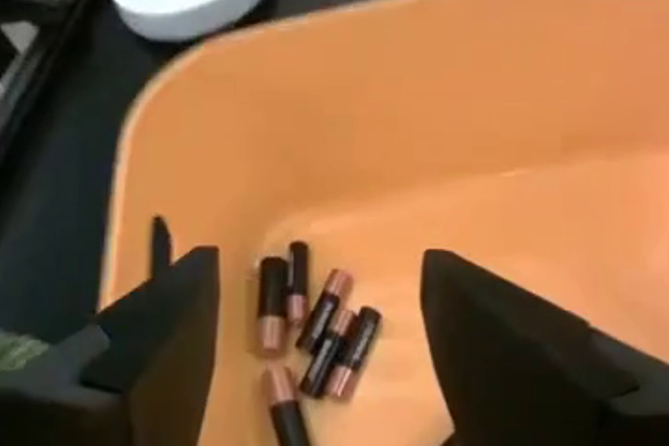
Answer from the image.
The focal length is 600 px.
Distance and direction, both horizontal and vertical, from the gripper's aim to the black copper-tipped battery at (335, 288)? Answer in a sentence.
Move the gripper 0.9 inches right and 4.1 inches down.
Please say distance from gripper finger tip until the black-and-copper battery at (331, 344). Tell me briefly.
7.6 inches away.
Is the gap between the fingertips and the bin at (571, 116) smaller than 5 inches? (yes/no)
No
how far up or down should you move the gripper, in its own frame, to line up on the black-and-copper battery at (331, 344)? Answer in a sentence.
The gripper's vertical error to the black-and-copper battery at (331, 344), expressed in its own frame, is 4.8 inches down.
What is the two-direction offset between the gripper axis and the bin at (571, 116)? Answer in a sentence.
The alignment correction needed for the bin at (571, 116) in the gripper's own frame is 5.6 inches right and 0.8 inches down.
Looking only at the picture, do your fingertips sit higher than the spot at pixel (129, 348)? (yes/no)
Yes.
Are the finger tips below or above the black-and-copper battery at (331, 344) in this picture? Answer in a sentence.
The finger tips appear above the black-and-copper battery at (331, 344) in the picture.
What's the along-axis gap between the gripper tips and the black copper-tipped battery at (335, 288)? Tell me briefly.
Approx. 6.8 inches.
